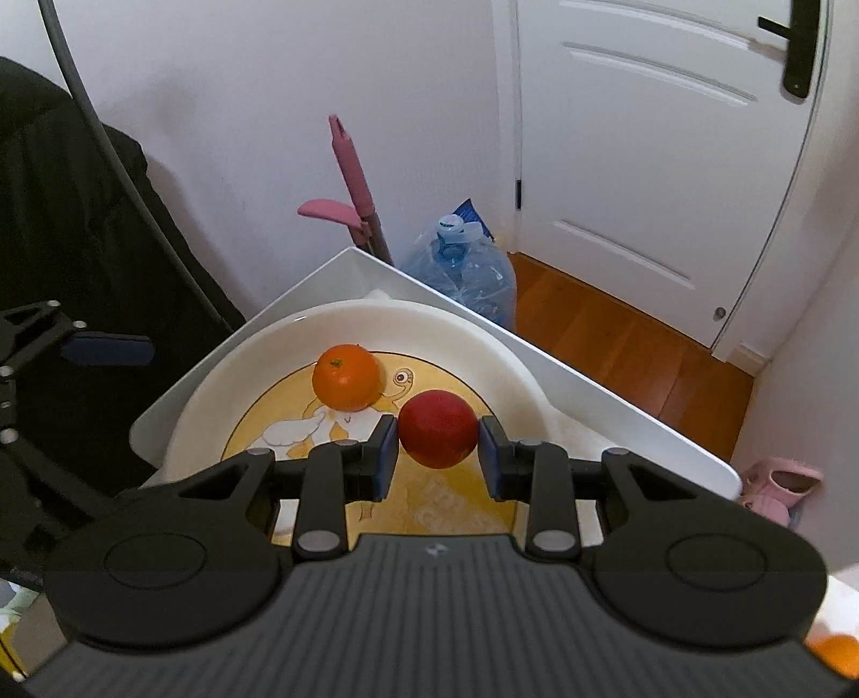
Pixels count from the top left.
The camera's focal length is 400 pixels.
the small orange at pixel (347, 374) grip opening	3.7 cm
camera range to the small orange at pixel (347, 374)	19.7 cm
